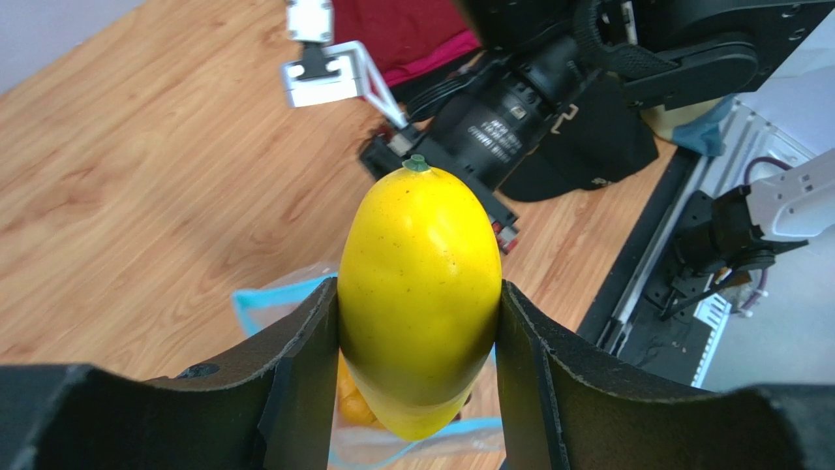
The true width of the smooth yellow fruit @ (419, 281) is 49 millimeters.
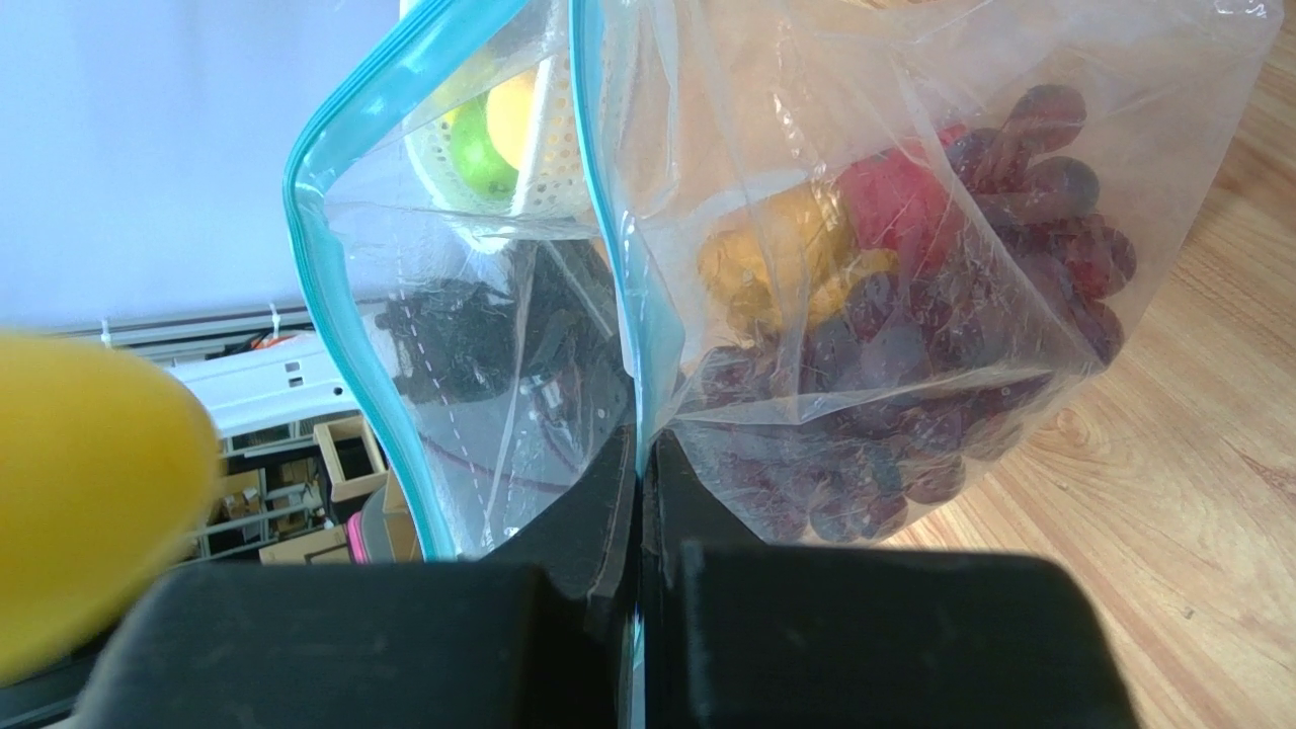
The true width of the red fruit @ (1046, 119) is 25 millimeters.
